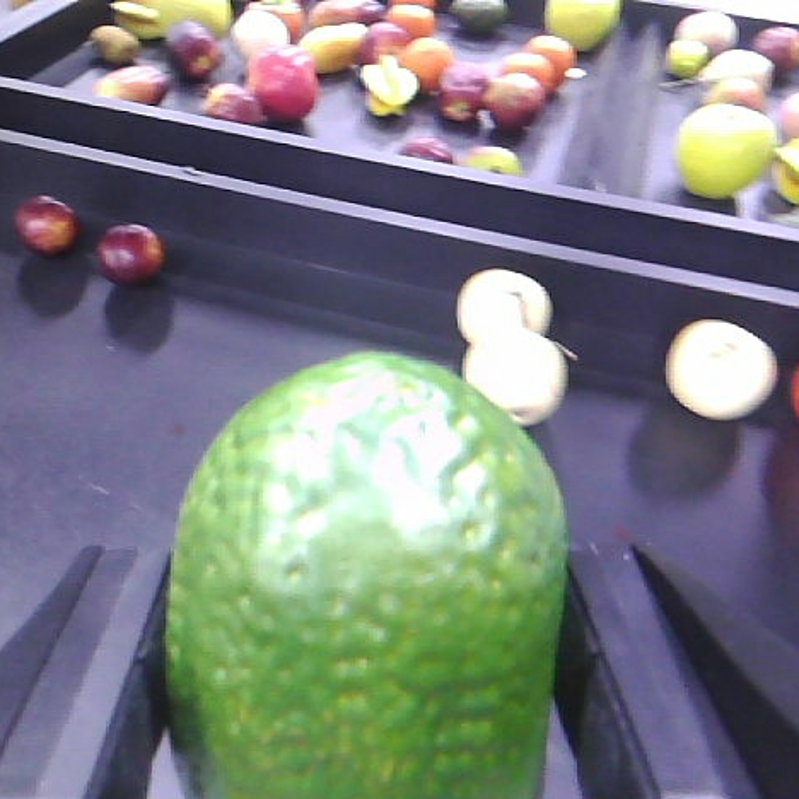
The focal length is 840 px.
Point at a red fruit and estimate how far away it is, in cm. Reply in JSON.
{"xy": [48, 226], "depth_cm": 86.1}
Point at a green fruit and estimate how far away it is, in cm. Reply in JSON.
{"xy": [371, 555], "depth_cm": 10.1}
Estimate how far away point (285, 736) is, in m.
0.103
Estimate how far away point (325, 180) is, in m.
0.974
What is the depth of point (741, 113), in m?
1.009
